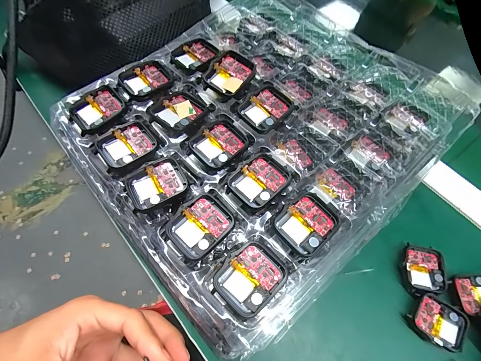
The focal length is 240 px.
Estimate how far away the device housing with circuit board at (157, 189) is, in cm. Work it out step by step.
Endpoints: (130, 198), (183, 173)
Real span ≈ 4.5 cm
Span in pixels = √((183 - 130)² + (198 - 173)²) = 59 px
Distance = focal length · real span / span in pixels = 240 · 4.5 / 59 = 18.3 cm
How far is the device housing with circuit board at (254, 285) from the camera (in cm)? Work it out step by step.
Endpoints: (273, 257), (227, 303)
Real span ≈ 4.3 cm
Span in pixels = √((273 - 227)² + (303 - 257)²) = 65 px
Distance = focal length · real span / span in pixels = 240 · 4.3 / 65 = 15.9 cm
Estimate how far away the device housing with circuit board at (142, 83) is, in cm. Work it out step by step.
Endpoints: (125, 89), (165, 70)
Real span ≈ 4.1 cm
Span in pixels = √((165 - 125)² + (89 - 70)²) = 44 px
Distance = focal length · real span / span in pixels = 240 · 4.1 / 44 = 22.4 cm
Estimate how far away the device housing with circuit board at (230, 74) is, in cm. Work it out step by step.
Endpoints: (243, 57), (218, 92)
Real span ≈ 4.1 cm
Span in pixels = √((243 - 218)² + (92 - 57)²) = 43 px
Distance = focal length · real span / span in pixels = 240 · 4.1 / 43 = 22.9 cm
